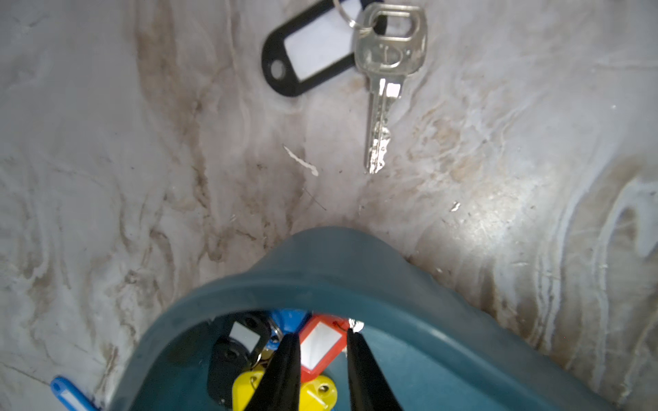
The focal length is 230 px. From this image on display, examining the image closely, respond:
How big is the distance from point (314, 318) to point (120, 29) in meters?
0.147

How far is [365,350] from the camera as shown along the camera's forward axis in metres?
0.080

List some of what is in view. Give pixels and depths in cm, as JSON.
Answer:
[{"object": "red tag", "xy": [320, 346], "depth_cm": 11.7}, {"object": "blue tag", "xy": [68, 392], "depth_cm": 17.7}, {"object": "black-tagged key", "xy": [385, 53], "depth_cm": 8.3}]

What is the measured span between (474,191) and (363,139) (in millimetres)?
49

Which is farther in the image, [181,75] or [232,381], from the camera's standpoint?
[232,381]

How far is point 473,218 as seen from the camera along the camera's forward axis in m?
0.097

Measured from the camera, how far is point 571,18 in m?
0.075

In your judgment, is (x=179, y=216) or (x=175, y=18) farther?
(x=179, y=216)

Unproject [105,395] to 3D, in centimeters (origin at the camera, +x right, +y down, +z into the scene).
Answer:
(-16.8, 12.9, 17.5)

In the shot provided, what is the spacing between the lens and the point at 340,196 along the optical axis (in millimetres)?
103

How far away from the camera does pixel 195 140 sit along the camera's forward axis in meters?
0.107

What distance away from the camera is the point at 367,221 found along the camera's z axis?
104mm

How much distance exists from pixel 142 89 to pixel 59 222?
0.316 feet

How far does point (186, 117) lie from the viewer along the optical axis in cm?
10.4

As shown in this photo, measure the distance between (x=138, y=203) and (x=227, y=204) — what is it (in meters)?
0.051

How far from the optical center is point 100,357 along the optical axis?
0.533ft

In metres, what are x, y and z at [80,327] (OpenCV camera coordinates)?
(-0.168, 0.073, 0.157)

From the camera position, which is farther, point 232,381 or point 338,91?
point 232,381
